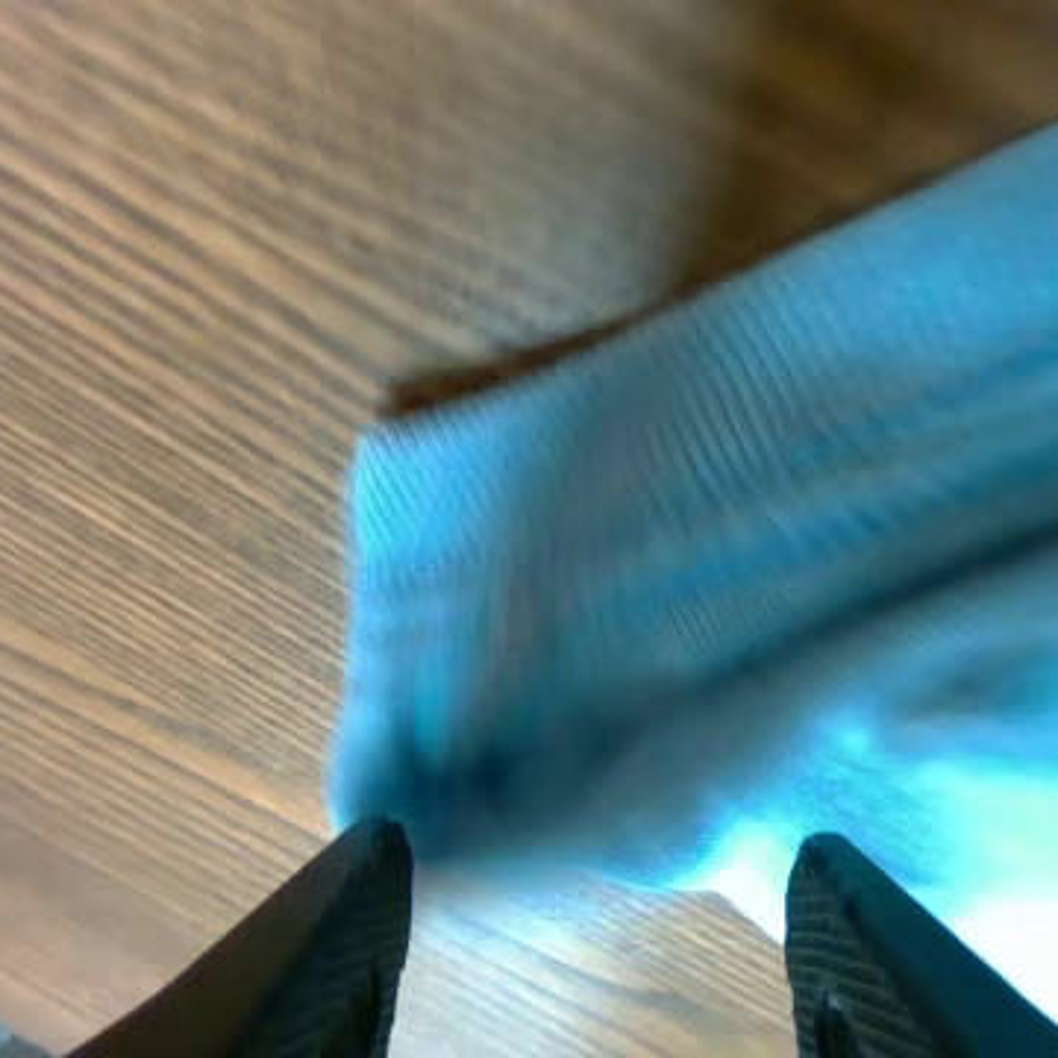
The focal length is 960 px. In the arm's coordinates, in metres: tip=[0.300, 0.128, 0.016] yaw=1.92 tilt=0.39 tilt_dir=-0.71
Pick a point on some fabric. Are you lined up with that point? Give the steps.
Fabric: pixel (991, 559)
Where the gripper would land: (658, 727)
Error right in the picture ≈ 0.030 m
Error up in the picture ≈ 0.033 m
Picture right, in the arm's axes = (cos(yaw), sin(yaw)) = (cos(1.92), sin(1.92)) = (-0.342, 0.940)
Picture up, in the arm's axes = (-sin(yaw), cos(yaw)) = (-0.940, -0.342)
Move = error right · picture right + error up · picture up = 0.030 · (-0.342, 0.940) + 0.033 · (-0.940, -0.342) = (-0.041, 0.017) m
Goal = tip + move = (0.300, 0.128) + (-0.041, 0.017) = (0.259, 0.145) m
Length of the move = √((-0.041)² + 0.017²) = 0.044 m
Lined up (within 0.02 m)? 0.044 ≥ 0.02, so no
